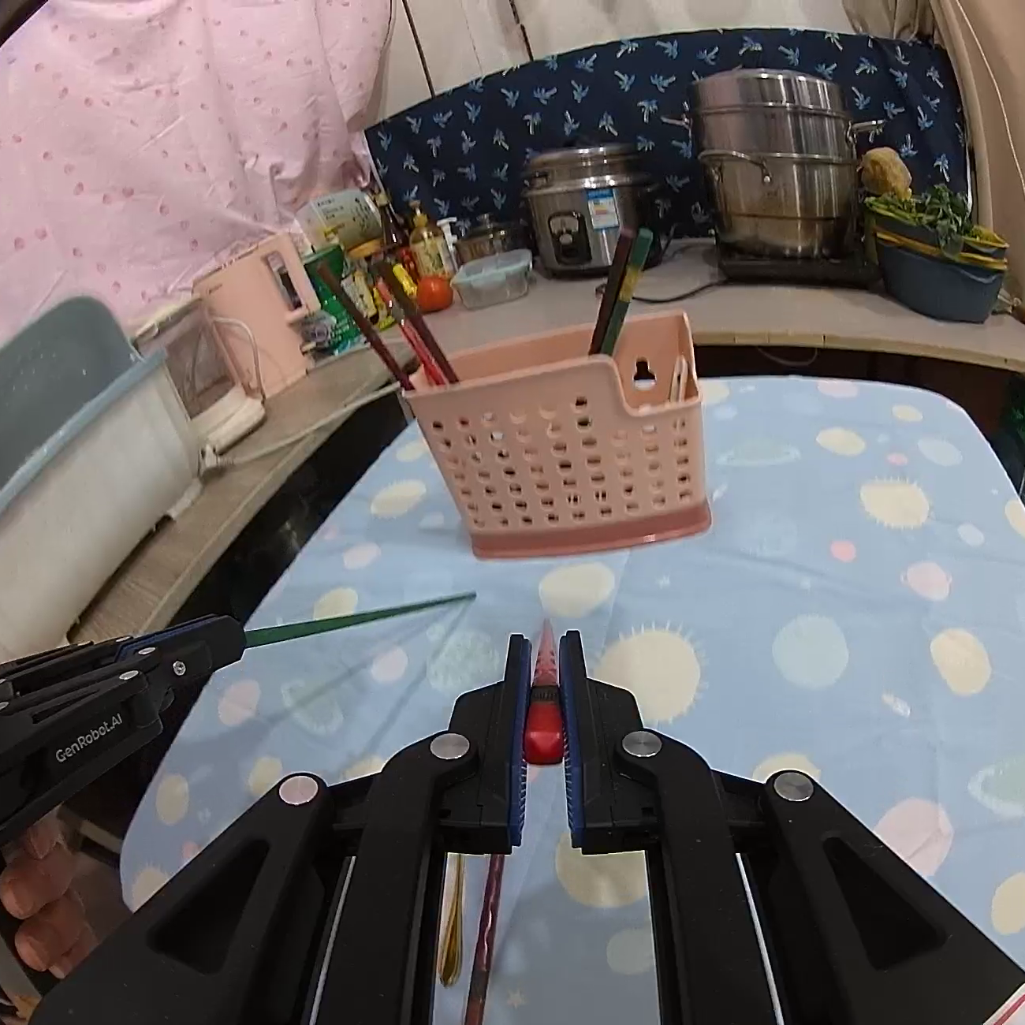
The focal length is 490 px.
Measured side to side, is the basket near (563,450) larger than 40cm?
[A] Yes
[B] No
B
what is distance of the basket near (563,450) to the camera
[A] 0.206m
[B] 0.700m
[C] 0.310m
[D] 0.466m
C
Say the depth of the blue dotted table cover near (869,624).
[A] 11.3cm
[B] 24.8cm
B
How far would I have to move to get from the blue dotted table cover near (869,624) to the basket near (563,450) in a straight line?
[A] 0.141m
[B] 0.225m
B
